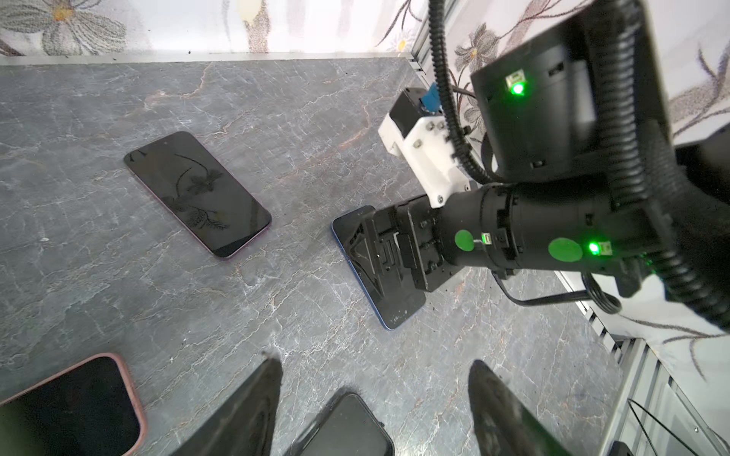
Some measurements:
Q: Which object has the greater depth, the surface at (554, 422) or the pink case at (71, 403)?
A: Between the pink case at (71, 403) and the surface at (554, 422), the one that lies farther from the camera is the surface at (554, 422).
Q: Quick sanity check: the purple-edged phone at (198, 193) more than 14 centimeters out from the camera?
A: Yes.
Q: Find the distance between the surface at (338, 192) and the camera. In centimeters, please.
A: The surface at (338, 192) is at a depth of 35.6 centimeters.
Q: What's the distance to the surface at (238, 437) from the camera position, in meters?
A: From the viewpoint of this photo, the surface at (238, 437) is 0.067 meters away.
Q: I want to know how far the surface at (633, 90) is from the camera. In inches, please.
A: The range from the camera to the surface at (633, 90) is 3.9 inches.
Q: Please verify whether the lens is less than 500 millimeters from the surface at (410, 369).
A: Yes.
